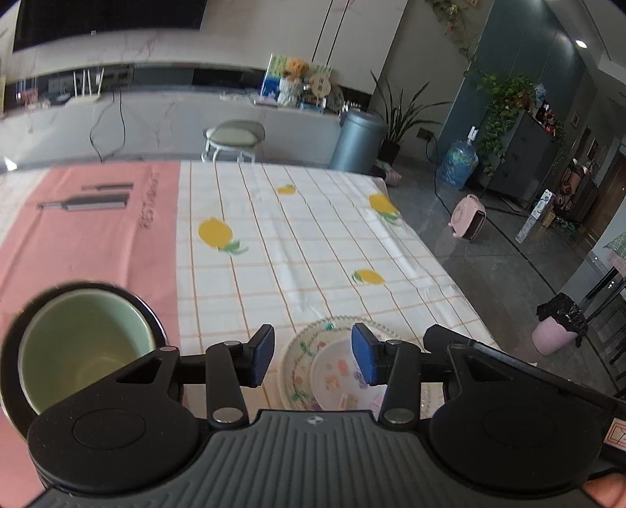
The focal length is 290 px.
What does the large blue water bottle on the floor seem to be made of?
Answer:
It seems to be made of clear plastic.
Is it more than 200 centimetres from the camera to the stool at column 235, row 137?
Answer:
no
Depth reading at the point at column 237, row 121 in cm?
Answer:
115.1
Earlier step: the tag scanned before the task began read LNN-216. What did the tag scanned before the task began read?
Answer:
LNN-216
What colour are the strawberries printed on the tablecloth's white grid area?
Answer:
The fruits printed there are yellow and look like lemons, not strawberries.
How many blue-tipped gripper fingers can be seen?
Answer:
Two
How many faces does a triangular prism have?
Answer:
Five faces
